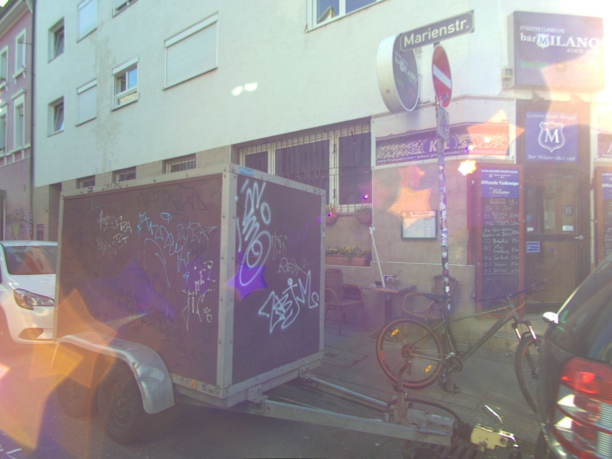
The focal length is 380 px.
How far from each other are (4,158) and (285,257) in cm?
1949

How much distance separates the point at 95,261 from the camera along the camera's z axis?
11.1ft

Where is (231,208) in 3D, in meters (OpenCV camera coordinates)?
(-0.50, -0.14, 2.53)

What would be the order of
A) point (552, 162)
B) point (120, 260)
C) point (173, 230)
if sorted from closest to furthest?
point (173, 230)
point (120, 260)
point (552, 162)

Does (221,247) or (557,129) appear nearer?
(221,247)

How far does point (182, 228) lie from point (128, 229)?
695 millimetres

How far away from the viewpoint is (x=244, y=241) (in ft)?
8.57

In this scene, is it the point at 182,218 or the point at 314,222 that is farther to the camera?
the point at 314,222

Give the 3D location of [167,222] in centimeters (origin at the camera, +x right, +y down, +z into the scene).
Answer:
(-107, -5, 288)

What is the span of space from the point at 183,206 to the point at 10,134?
1881 centimetres

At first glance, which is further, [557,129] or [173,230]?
[557,129]

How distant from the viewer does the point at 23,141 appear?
16.1 metres

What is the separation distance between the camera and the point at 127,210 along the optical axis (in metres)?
3.17

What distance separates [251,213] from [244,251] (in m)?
0.27

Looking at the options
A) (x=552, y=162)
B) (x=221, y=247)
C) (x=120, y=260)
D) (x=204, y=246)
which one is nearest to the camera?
(x=221, y=247)

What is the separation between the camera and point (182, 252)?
109 inches

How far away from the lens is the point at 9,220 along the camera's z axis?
1606 cm

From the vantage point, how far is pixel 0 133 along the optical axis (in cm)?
1738

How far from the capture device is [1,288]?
4758 mm

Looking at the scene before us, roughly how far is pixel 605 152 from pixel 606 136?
9.4 inches

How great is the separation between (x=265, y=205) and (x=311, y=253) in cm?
70

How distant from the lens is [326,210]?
11.7 feet

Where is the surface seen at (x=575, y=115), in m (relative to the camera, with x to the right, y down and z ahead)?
(3.81, -1.57, 5.65)
